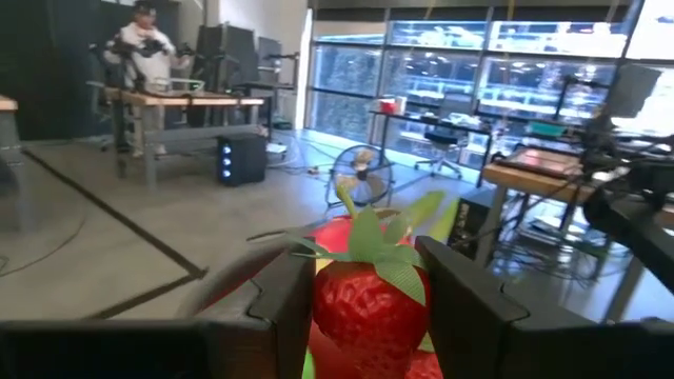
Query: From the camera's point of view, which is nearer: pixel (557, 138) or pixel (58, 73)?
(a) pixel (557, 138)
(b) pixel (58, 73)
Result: a
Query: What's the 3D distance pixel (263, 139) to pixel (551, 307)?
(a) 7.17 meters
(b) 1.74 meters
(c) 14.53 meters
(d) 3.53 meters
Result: d
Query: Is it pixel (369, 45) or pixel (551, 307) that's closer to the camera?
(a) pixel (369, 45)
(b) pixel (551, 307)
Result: b
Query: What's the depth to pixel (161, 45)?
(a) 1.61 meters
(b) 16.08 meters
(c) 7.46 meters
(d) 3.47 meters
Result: d
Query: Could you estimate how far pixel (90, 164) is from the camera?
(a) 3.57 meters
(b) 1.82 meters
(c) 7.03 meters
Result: a
